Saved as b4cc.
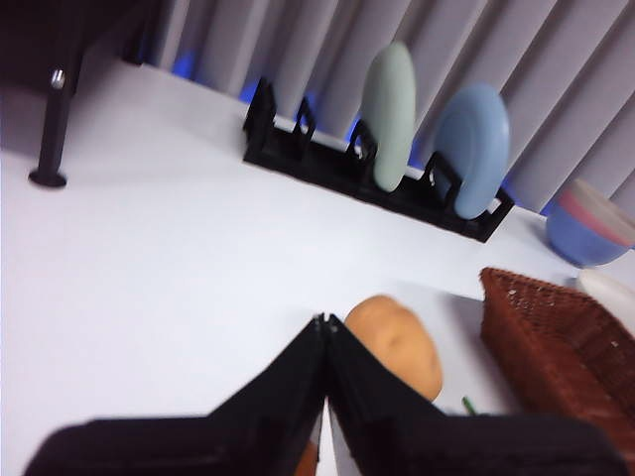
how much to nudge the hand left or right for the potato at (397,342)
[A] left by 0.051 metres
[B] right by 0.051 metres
[B]
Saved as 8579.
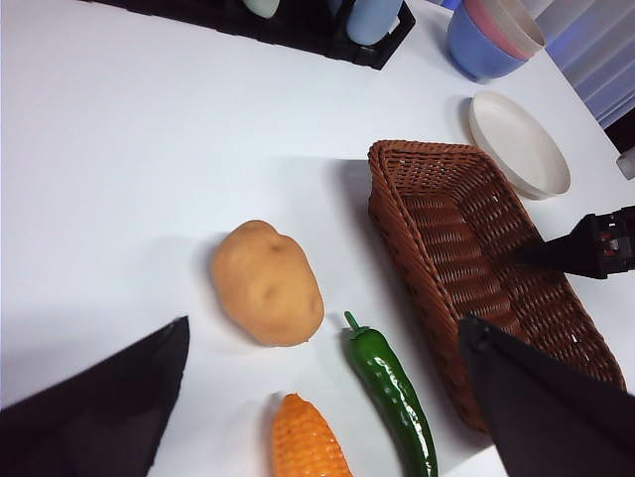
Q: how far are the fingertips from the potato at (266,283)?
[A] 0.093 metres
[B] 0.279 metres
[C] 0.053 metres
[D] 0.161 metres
[D]
